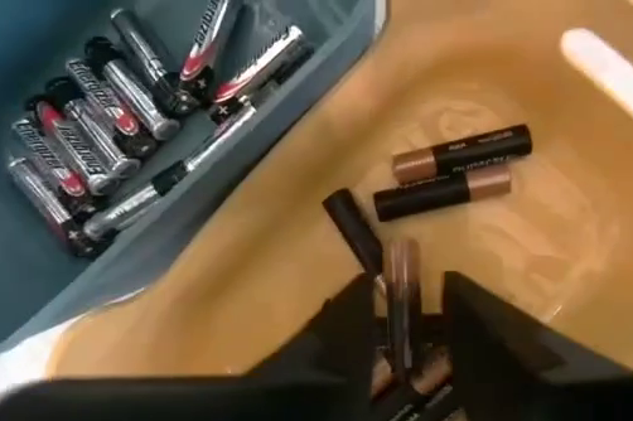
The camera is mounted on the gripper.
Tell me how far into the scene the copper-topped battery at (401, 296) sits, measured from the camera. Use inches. ~5.1 inches
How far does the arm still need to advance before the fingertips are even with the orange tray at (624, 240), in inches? ~0.7 inches
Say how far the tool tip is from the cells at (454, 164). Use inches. ~1.8 inches
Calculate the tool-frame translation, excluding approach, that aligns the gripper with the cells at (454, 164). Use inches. 0.6 inches to the right and 1.1 inches up
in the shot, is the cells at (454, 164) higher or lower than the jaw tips higher
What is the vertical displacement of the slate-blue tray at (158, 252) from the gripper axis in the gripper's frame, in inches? 0.5 inches up
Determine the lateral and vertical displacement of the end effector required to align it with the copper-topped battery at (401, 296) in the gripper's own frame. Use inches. 0.0 inches to the left and 0.4 inches down
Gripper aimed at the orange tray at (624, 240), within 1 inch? no
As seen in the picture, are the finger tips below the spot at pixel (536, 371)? no
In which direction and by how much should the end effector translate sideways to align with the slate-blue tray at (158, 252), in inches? 2.5 inches to the left
